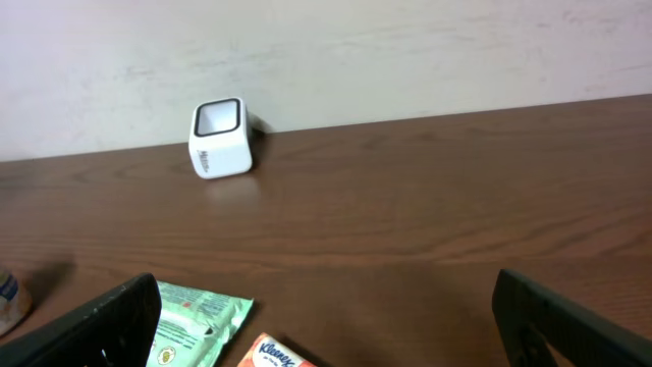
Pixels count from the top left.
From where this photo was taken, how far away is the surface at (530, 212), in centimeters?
About 33.7 centimeters from the camera.

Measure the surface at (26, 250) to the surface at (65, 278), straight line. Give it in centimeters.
~11.3 centimeters

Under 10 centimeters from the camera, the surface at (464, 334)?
no

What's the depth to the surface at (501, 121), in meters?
0.515 meters or so.

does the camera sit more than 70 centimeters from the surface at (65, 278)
no

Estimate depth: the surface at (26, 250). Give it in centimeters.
Looks like 42.3 centimeters.

